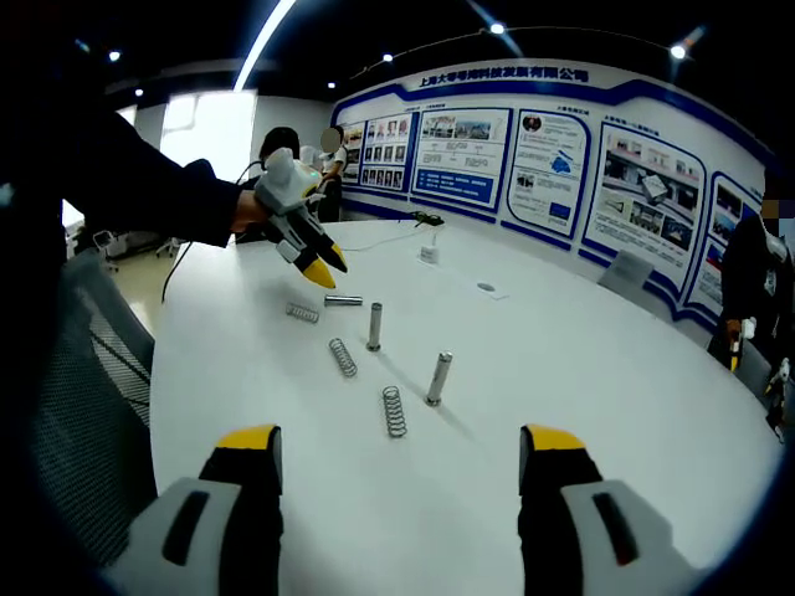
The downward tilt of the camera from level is 25 deg.
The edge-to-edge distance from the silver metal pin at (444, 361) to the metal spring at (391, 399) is 0.026 m.
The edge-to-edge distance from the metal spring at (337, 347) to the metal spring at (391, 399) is 0.036 m.
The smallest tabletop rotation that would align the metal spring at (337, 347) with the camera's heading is 34 deg.
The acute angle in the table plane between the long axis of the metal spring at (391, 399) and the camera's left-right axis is 82 deg.
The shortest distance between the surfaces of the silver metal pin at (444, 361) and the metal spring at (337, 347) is 0.073 m.
